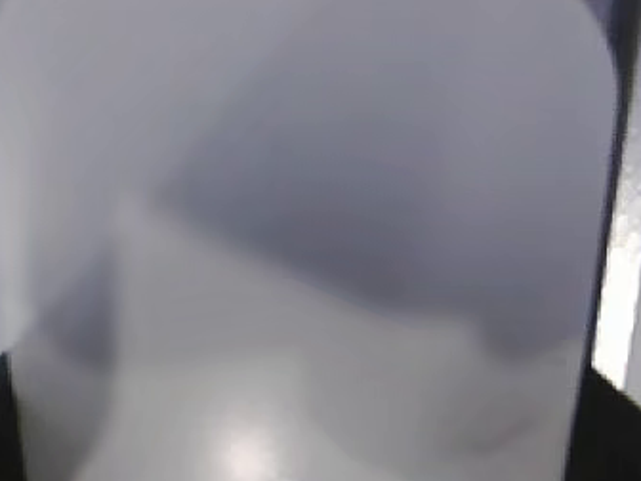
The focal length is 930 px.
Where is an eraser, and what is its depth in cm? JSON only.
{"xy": [302, 308], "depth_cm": 9.9}
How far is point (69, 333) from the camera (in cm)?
10.2
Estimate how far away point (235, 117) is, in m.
0.09
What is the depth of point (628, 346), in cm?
14.7
